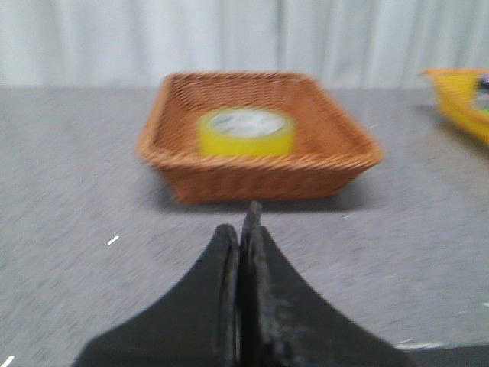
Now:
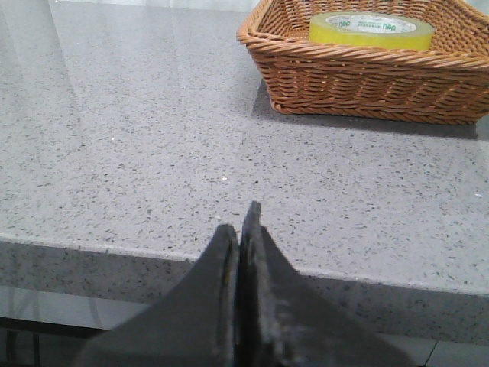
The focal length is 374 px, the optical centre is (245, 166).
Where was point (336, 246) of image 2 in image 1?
hidden
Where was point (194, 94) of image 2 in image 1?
[105, 191]
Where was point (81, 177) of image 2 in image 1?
[5, 302]
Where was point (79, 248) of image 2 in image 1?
out of view
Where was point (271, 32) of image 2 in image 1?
[171, 125]
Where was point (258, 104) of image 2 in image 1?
[164, 195]
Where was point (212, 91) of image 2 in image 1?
[122, 185]
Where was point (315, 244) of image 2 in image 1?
hidden
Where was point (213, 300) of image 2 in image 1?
on the gripper
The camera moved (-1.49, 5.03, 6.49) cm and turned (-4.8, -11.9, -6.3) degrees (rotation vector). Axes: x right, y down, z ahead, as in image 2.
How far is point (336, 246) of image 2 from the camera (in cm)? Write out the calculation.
Match in image 1: hidden, so can't triangulate
Estimated depth ≈ 19.4 cm
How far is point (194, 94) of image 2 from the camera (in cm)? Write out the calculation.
Match in image 1: (105, 191)
Lens distortion: small
Without the rotation = (105, 191) rotated by (4.8, 11.9, 6.3) degrees = (188, 149)
Parallax in y = 149 - 94 = 55 px
Pixels from centre = 149 - 166 = -17 px
Depth = (focal length · move down - pixels from centre · move ahead) / parallax = (374 · 5.03 - (-17) · 6.49) / 55 = (1881.22 - (-110.33)) / 55 = 1991.55 / 55 = 36.2 cm
